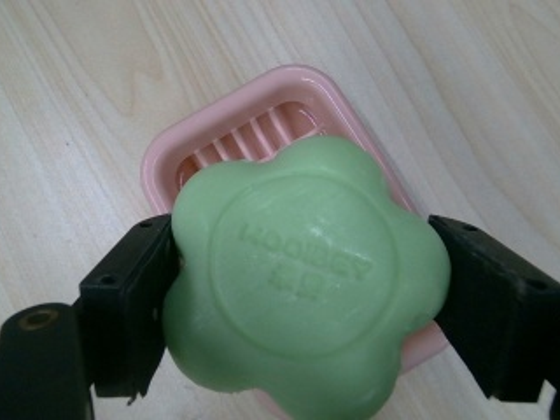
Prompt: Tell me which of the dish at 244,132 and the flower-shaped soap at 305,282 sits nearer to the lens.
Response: flower-shaped soap

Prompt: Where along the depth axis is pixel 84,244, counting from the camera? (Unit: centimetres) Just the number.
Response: 17.3

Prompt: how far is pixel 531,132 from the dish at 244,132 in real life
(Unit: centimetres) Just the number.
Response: 13.1

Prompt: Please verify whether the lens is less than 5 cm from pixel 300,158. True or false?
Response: False

